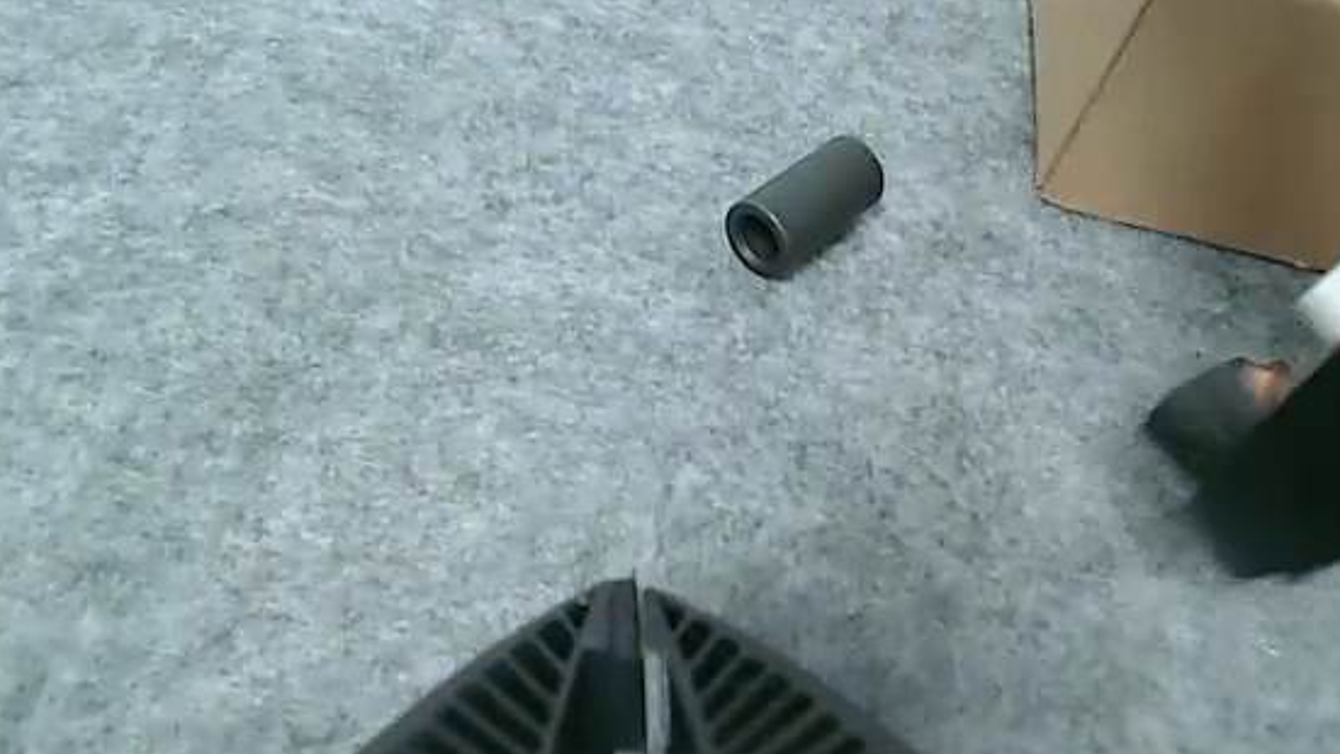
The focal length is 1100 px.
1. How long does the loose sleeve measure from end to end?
Around 3.2 centimeters.
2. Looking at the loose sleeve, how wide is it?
Around 1.5 centimeters.
